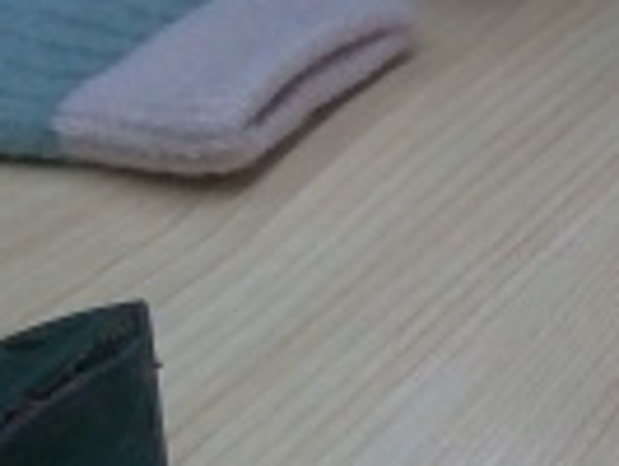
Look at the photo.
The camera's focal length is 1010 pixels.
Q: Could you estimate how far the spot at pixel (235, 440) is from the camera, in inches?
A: 6.9 inches
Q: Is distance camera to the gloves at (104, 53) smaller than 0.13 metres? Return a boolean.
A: false
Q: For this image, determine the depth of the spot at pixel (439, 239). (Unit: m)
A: 0.209 metres
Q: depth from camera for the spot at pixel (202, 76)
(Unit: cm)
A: 24.6 centimetres
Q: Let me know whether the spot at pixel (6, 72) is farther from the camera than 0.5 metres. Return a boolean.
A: false
